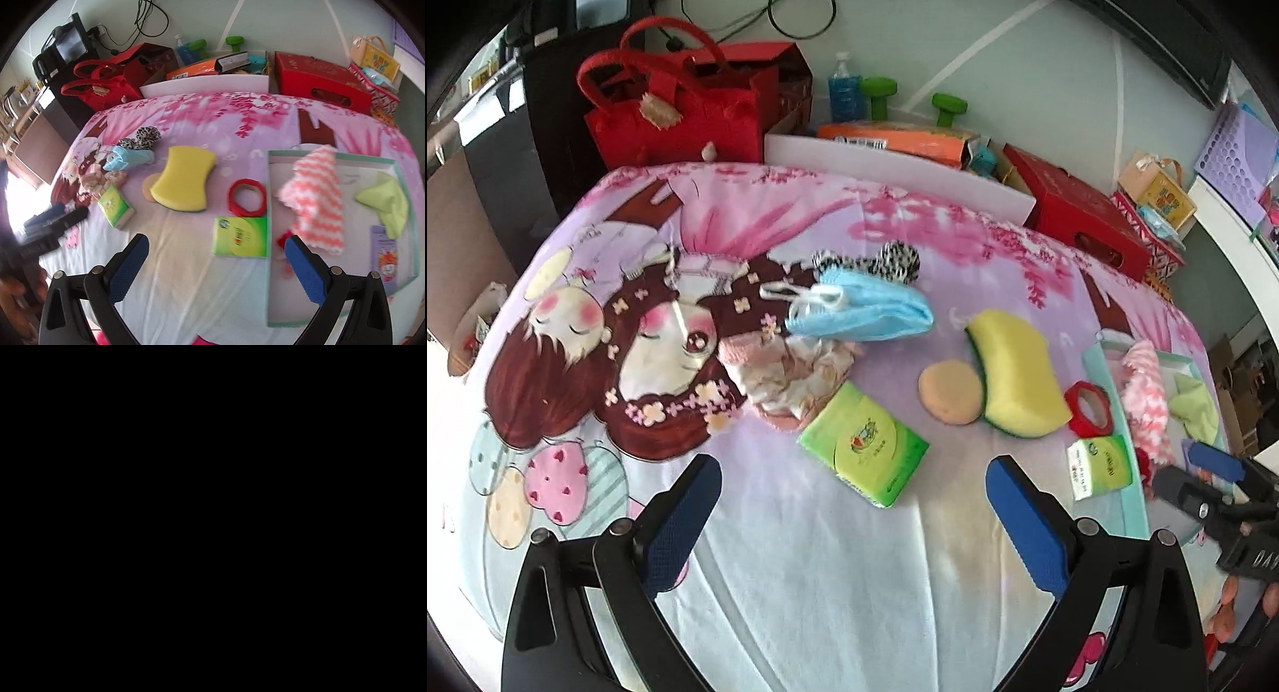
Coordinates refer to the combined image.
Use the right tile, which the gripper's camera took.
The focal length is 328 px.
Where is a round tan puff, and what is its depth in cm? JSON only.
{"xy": [951, 392], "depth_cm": 21.7}
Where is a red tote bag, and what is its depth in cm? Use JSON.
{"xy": [667, 121], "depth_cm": 29.6}
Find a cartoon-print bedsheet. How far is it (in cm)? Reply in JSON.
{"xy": [799, 557], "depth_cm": 16.0}
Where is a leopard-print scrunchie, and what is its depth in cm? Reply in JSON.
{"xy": [881, 259], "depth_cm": 23.6}
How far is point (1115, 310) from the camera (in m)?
0.345
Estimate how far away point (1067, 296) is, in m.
0.332
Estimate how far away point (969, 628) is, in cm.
14.5
